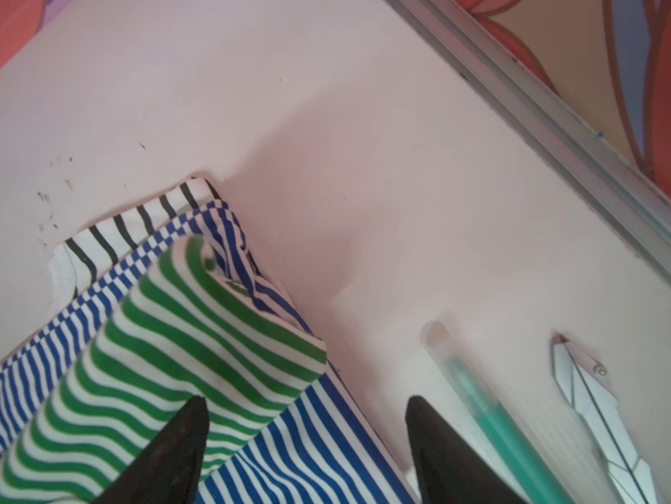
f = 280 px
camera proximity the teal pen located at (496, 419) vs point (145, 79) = teal pen located at (496, 419)
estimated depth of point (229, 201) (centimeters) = 19.3
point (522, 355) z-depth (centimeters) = 16.1
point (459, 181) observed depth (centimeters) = 18.0
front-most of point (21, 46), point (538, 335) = point (538, 335)
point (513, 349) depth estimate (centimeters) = 16.2
